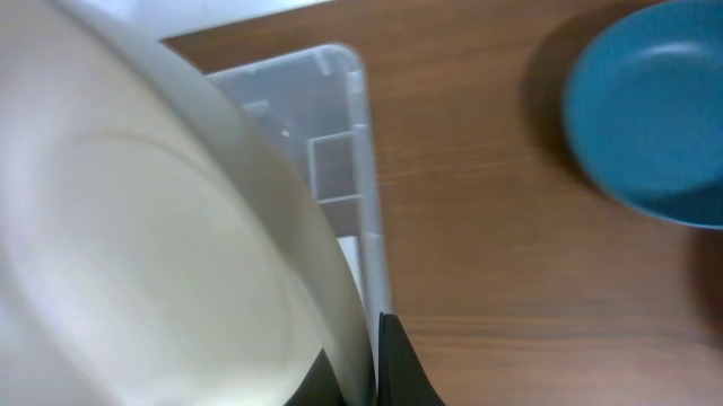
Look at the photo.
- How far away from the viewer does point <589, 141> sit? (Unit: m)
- Looks like 0.361 m.
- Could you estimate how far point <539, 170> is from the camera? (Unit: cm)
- 36.8 cm.
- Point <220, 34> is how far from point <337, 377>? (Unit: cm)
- It's about 53.9 cm.
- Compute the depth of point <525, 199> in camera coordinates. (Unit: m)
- That's 0.365 m.
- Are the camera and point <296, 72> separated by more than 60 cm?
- No
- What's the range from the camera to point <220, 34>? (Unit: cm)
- The depth is 49.9 cm.
